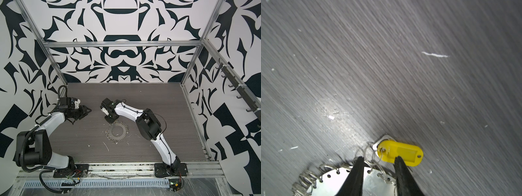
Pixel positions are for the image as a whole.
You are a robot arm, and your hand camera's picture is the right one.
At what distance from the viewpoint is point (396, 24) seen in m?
0.099

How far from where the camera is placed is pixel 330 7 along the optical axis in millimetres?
93

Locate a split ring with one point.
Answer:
(371, 157)

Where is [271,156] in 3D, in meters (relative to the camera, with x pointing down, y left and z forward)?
(0.065, 0.141, 0.113)

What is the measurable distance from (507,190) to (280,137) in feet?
0.836

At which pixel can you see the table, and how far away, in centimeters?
(434, 85), 11.0 centimeters

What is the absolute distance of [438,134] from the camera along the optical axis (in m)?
0.118

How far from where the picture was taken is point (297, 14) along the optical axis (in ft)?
0.302

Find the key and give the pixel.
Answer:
(400, 153)

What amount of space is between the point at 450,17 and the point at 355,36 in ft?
0.279

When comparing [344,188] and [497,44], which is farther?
[497,44]

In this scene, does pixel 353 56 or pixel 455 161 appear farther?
pixel 455 161

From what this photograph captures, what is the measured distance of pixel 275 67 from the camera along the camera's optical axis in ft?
0.321

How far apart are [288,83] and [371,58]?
88 mm

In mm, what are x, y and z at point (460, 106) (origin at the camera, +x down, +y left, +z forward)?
(7, -66, 114)

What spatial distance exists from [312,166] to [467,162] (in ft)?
0.563

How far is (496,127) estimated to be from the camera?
4.71 inches

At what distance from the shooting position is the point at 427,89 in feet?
0.361

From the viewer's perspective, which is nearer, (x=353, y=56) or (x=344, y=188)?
(x=344, y=188)

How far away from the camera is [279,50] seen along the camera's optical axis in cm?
9.6

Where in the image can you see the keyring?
[333, 183]
